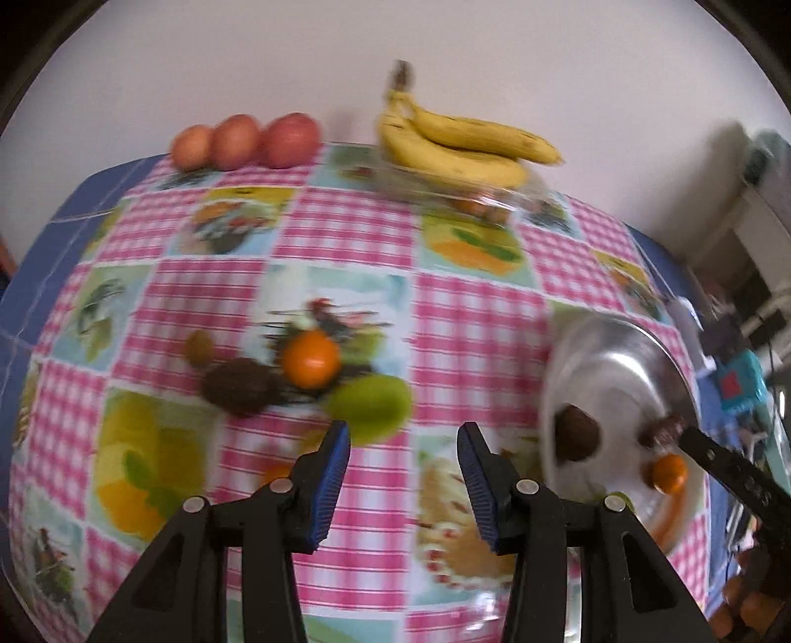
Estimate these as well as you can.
- Teleop here, how wide is the small round fruit at 311,355 so I can set the jaws?
- 1.4 inches
- Work out how far the dark brown fruit at 578,434 is from the camera's viewpoint.
- 7.0 inches
- From this vantage point, how far off is the small round fruit at 311,355?
- 6.7 inches
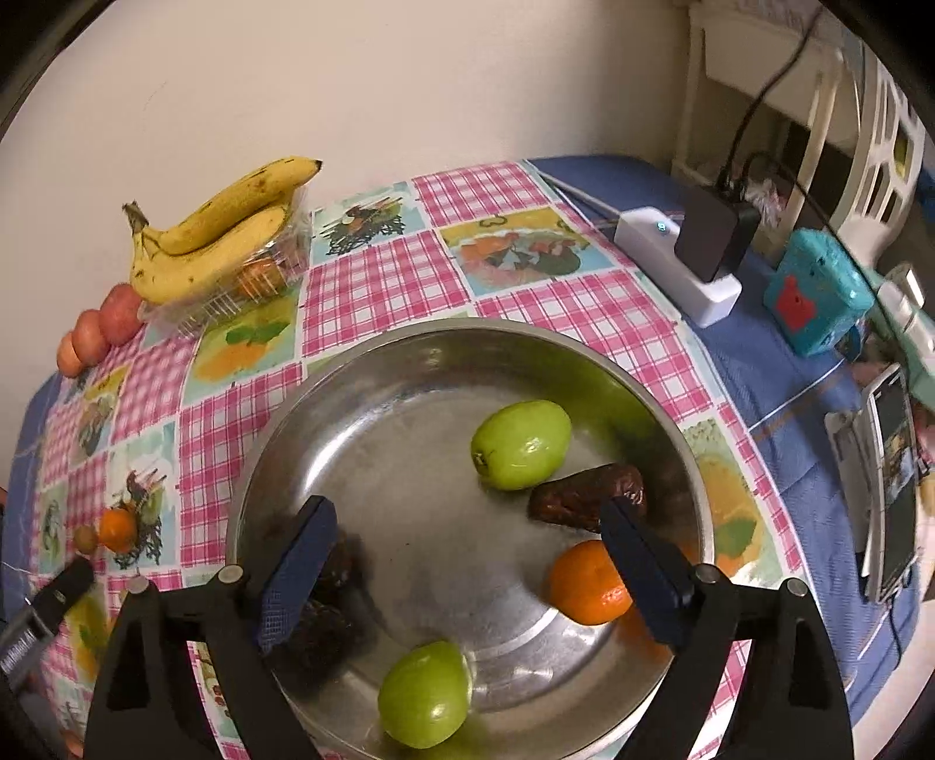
- Teleop here, how wide is the green fruit at 520,444 so I can set the jaws?
- 1.9 inches
- Work out how far the orange at 585,587 is from the camera's viewpoint.
- 5.0 inches
- From this vantage point, how far off is the shiny steel bowl?
- 7.8 inches
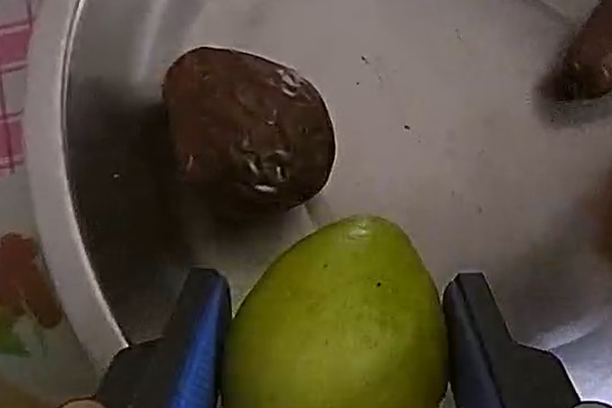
- Teleop here, how wide is the dark brown fruit at 251,130 so I can set the jaws?
- 1.3 inches
- Work out how far the green fruit at 338,337 is from the camera's viewpoint.
- 3.8 inches
- From this vantage point, how far off is the dark brown fruit at 251,130?
- 5.4 inches
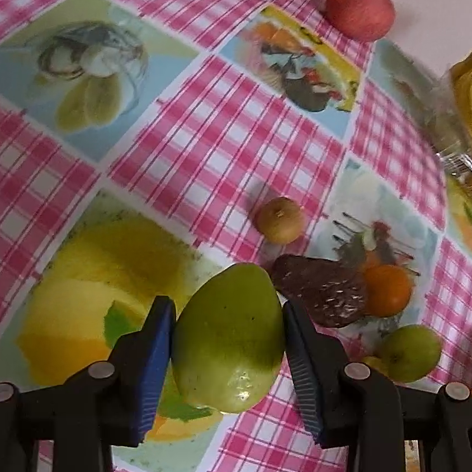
- Teleop here, how wide is the small brown fruit at 279,218 so I can set the jaws?
- 1.0 inches
- Work out how far the orange at 387,284 is from the camera's viewpoint.
- 7.4 inches
- From this vantage point, how far off is the small brown fruit at 279,218?
- 7.2 inches
